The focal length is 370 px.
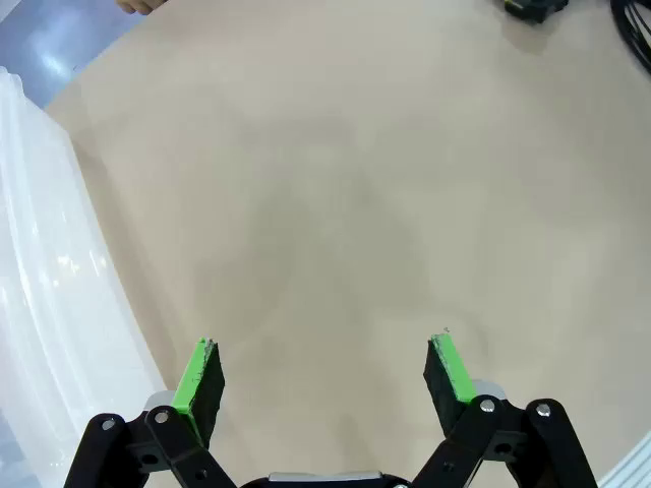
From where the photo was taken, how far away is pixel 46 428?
24.9cm

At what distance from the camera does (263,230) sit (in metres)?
0.25

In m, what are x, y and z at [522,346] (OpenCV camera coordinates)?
(0.138, 0.066, 0.224)

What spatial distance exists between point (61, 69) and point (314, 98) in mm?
2006

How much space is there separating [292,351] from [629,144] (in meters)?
0.32

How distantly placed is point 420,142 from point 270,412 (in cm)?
21.7

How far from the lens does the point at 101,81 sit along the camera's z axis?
293 millimetres

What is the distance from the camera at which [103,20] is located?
143.8 centimetres

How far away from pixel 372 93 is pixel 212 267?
17.4 centimetres

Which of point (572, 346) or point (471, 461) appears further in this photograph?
point (572, 346)

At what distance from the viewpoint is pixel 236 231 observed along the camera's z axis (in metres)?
0.26

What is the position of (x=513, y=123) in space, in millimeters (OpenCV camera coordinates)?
(143, -96, 242)

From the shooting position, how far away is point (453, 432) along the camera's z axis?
0.08 metres

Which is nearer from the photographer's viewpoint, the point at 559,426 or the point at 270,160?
the point at 559,426

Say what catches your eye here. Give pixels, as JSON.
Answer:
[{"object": "clear bin", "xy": [41, 285]}]

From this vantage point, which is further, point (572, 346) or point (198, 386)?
point (572, 346)

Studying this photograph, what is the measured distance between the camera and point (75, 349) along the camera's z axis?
158mm

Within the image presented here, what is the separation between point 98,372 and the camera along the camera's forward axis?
168mm
